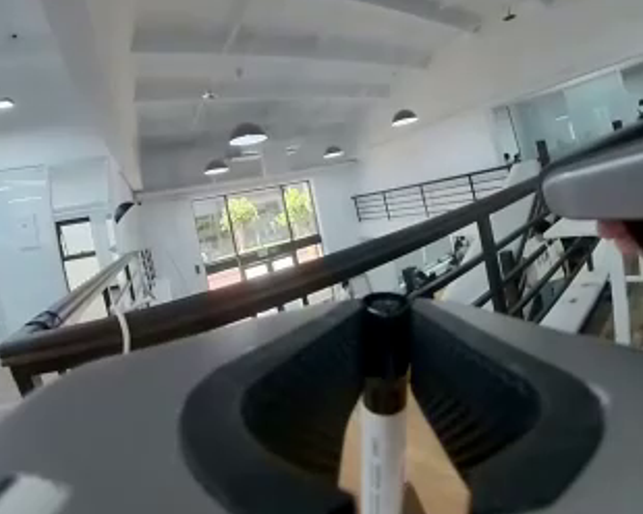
### Which is nearer to us in this shot, the spot at pixel (314, 158) or the spot at pixel (332, 23)?
spot at pixel (332, 23)

### How far away from the viewer does the spot at pixel (104, 258) sit, in metres? Just the number.
4.82

### Depth to the spot at pixel (405, 220), please. I need it in metres. Just the number.
6.17

### How far from the camera would you say the spot at pixel (123, 245) is, in metres? Just the number.
4.45

